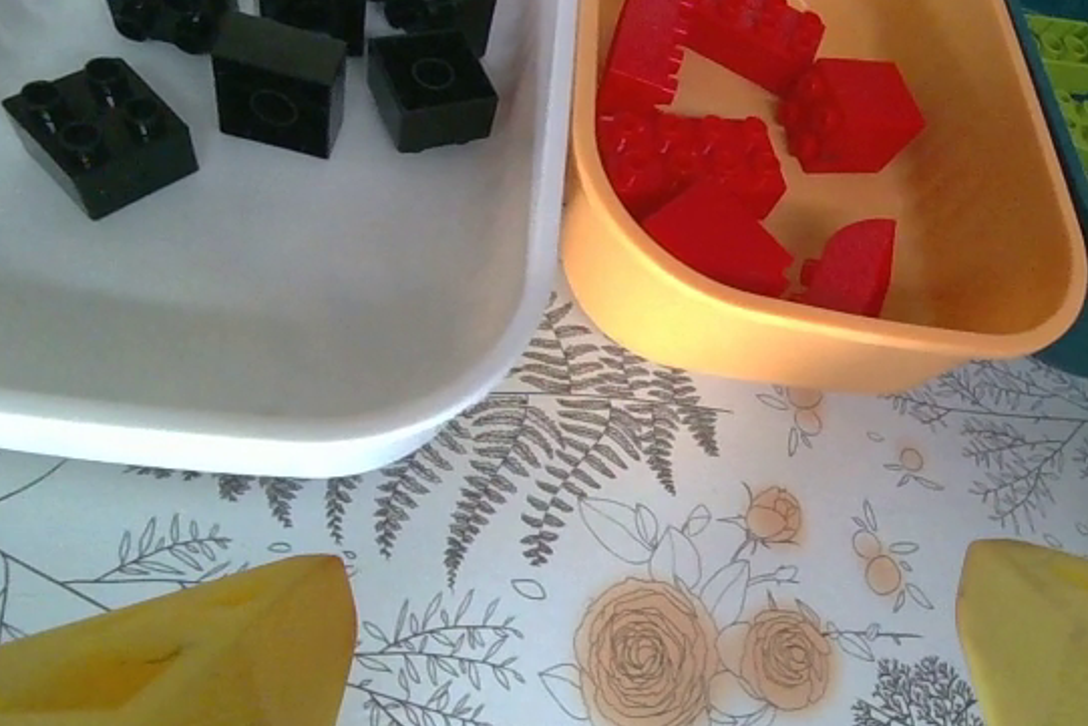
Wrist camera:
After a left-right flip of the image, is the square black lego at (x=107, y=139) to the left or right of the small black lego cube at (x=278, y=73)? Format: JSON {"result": "right"}
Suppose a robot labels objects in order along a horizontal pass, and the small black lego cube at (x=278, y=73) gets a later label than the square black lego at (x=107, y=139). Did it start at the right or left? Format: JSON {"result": "left"}
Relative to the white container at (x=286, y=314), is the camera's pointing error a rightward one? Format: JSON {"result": "yes"}
